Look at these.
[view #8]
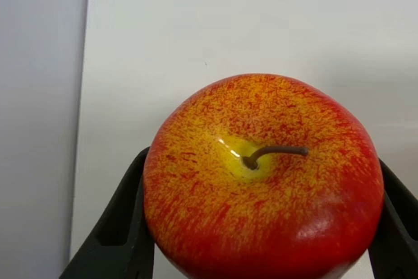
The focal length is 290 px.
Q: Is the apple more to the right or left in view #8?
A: right
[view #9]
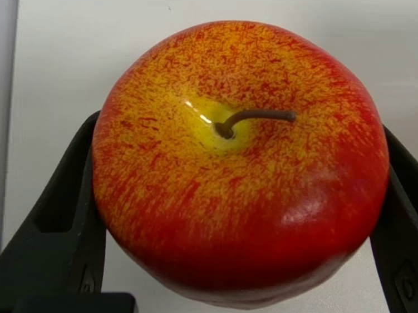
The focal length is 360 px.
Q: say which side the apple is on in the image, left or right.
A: right
